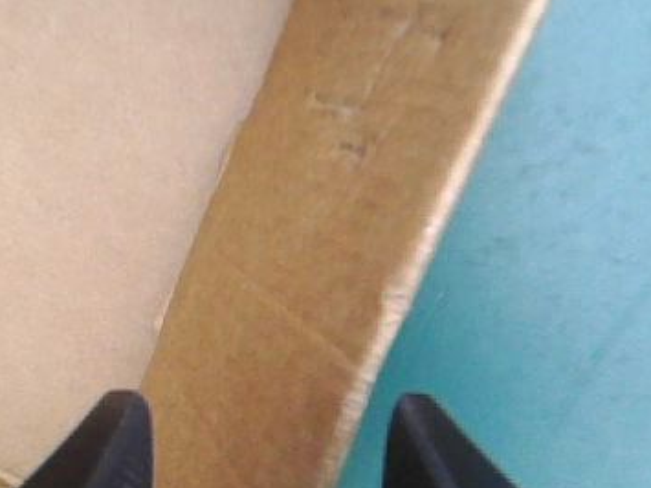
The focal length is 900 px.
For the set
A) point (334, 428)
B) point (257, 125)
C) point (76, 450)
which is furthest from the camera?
point (257, 125)

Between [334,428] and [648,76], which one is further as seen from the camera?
[648,76]

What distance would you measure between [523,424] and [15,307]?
13.8 cm

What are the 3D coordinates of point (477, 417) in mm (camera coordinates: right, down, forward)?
(39, 45, 240)

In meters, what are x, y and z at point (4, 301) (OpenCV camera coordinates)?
(-0.088, 0.016, 0.244)

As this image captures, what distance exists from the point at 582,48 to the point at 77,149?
0.134 meters

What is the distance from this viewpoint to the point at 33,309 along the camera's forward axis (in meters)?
0.243

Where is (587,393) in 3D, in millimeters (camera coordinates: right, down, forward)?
(66, 38, 237)

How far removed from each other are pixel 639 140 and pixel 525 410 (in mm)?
74

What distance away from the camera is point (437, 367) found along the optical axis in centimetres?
24.0

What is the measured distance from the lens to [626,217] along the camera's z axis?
0.770ft

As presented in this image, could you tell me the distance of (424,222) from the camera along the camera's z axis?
127 mm

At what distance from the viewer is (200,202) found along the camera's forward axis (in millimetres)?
239

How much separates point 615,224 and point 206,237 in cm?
10.3

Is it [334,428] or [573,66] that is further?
[573,66]

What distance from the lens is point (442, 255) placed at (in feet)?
0.782

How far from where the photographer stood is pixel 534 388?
0.782ft

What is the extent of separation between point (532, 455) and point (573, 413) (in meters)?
0.015

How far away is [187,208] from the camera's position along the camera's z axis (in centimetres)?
24.0

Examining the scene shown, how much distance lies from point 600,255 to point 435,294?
0.042m

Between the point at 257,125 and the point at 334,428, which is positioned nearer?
the point at 334,428

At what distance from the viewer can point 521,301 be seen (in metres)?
0.238

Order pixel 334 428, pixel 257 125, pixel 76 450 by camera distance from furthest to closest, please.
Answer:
1. pixel 257 125
2. pixel 334 428
3. pixel 76 450
